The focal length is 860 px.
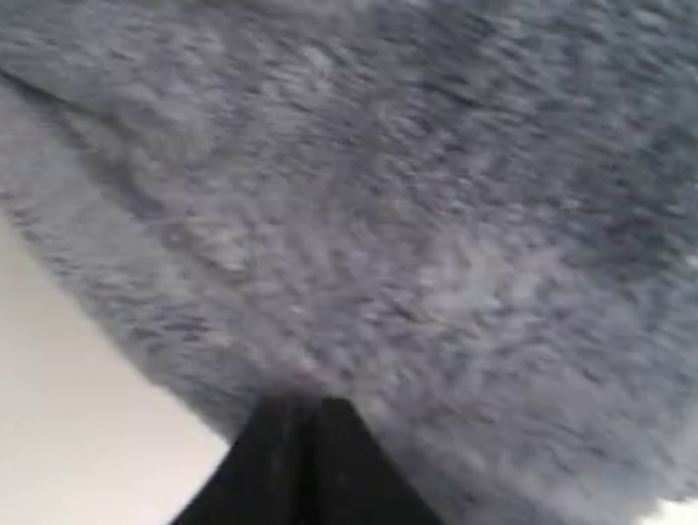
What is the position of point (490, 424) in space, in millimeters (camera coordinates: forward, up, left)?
(130, -24, -21)

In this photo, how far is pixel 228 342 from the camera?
134mm

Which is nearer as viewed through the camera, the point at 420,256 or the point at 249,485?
the point at 249,485

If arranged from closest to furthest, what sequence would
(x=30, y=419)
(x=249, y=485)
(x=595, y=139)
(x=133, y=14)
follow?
(x=249, y=485), (x=595, y=139), (x=133, y=14), (x=30, y=419)

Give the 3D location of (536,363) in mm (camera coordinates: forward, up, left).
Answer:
(129, -15, -27)

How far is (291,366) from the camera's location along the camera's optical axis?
0.13m

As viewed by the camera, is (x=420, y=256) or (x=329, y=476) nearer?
(x=329, y=476)

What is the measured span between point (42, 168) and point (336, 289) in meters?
0.07

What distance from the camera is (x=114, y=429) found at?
21.5 cm

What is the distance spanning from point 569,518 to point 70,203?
10.1 centimetres

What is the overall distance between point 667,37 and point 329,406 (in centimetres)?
6.7

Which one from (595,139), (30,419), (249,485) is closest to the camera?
(249,485)

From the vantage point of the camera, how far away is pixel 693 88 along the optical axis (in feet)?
0.39

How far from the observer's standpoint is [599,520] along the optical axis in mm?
134

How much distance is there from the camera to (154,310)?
0.14 m

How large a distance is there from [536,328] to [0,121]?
113 mm

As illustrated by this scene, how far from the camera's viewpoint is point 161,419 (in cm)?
21.5

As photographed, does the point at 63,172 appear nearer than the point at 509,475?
No

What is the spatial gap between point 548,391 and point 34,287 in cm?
13.5

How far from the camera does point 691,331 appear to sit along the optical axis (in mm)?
127

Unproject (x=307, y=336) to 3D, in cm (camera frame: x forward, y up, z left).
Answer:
(13.3, -1.1, 0.6)

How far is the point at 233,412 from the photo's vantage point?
13.1 centimetres
